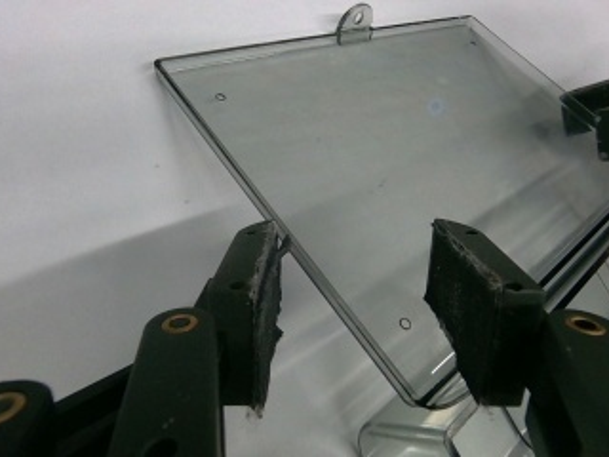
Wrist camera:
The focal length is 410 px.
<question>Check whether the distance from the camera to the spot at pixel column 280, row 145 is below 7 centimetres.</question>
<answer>Nope.</answer>
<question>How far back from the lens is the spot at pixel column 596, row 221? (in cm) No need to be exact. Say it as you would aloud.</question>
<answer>Fourteen centimetres.</answer>
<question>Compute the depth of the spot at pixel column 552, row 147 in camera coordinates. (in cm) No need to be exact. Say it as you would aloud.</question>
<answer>Twenty-three centimetres.</answer>
